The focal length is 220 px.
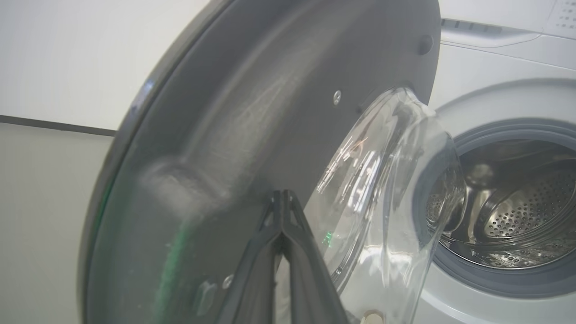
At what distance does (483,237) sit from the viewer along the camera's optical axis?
410 millimetres

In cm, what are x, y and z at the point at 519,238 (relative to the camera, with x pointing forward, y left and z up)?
(38.0, -41.5, -14.4)

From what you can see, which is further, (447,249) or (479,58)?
(447,249)

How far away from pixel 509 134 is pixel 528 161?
64 mm

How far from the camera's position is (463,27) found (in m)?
0.35

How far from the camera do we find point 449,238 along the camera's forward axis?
0.44 metres

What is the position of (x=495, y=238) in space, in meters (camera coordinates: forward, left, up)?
(0.400, -0.386, -0.150)

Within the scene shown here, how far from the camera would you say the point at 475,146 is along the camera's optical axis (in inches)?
14.38

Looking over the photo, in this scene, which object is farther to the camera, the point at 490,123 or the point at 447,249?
the point at 447,249

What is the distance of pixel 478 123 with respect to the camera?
354 millimetres

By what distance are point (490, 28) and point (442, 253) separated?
0.41m

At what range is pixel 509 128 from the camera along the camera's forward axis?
333mm

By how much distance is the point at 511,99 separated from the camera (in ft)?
1.06

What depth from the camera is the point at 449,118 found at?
0.38m

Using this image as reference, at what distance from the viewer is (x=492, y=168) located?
37.7cm

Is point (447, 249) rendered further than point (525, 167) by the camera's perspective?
Yes

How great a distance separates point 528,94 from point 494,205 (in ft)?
0.66

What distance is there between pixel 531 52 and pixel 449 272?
413 mm

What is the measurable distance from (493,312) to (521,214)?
0.650 feet

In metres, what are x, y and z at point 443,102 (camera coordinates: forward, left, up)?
(0.380, -0.270, 0.095)

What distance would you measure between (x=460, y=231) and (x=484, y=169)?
131mm
